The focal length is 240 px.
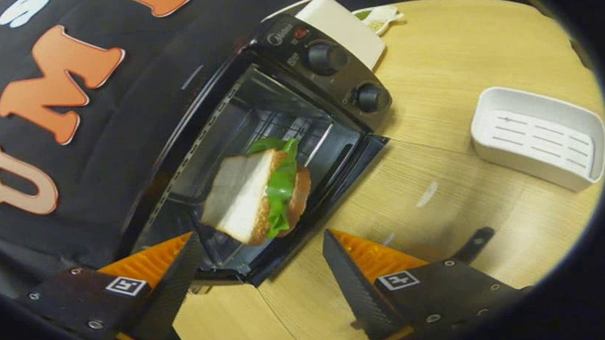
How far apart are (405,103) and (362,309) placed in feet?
0.86

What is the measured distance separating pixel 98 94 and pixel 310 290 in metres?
0.65

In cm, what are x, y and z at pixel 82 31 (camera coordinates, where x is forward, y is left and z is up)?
(29.8, 52.5, 39.2)

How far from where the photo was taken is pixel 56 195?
0.42 metres

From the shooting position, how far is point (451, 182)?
197mm

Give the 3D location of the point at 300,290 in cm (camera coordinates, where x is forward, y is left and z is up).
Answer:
(25.7, -0.4, -16.6)

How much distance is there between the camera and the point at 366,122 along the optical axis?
0.812 ft

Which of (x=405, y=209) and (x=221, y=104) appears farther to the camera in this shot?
(x=405, y=209)

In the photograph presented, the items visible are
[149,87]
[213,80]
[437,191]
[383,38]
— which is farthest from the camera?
[149,87]

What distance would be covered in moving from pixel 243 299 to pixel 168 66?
61.5 centimetres

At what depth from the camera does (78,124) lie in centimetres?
40.2

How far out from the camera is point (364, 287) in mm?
89

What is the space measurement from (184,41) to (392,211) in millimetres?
624

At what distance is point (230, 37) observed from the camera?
53.7cm

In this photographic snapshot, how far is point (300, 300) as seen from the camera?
0.810 feet

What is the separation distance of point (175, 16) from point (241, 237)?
2.054ft

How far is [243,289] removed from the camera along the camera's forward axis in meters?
0.32

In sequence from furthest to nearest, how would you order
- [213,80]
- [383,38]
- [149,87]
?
[149,87] → [383,38] → [213,80]

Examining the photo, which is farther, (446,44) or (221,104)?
(446,44)

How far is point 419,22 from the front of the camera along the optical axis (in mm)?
285

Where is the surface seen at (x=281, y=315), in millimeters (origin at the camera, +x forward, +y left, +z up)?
(251, 16, -212)

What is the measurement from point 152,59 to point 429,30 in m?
0.61

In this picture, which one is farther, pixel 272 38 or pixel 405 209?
pixel 405 209
